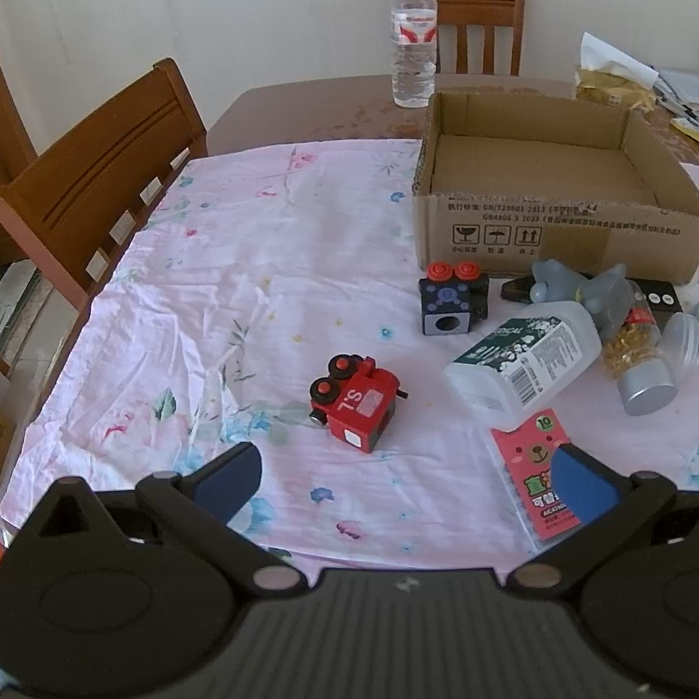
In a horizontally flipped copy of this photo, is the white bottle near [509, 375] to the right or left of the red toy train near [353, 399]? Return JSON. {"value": "left"}
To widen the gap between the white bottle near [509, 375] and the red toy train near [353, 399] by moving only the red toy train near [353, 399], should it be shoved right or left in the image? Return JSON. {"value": "left"}
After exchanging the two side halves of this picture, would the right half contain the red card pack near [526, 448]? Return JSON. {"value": "no"}
